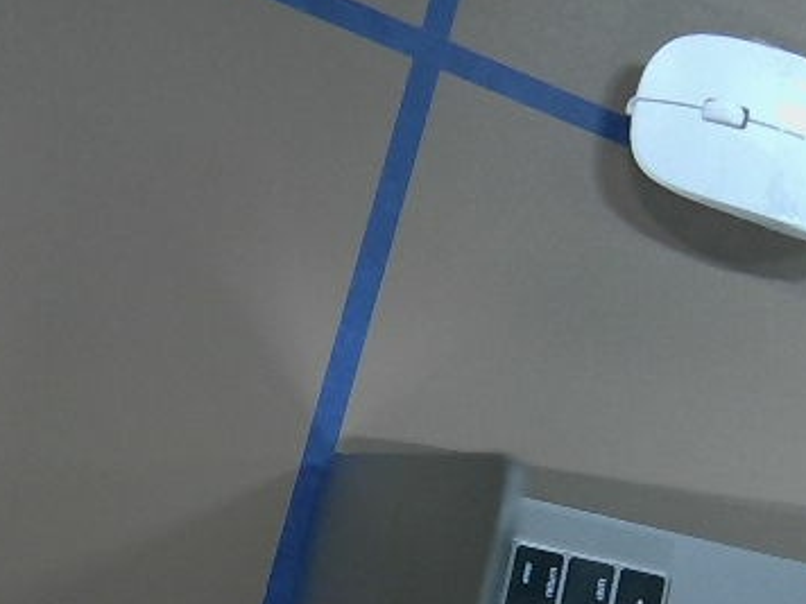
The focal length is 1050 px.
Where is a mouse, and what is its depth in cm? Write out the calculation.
Position in the image: (755, 130)
Opposite edges: (742, 216), (800, 56)
Size in pixels = sqrt((800 - 742)^2 + (216 - 56)^2) = 170 px
Physical size ≈ 5.9 cm
Distance from the camera = focal length * physical size / size in pixels = 1050 * 5.9 / 170 = 36.4 cm
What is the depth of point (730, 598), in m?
0.316
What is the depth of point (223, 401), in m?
0.325
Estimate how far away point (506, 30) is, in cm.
35.1
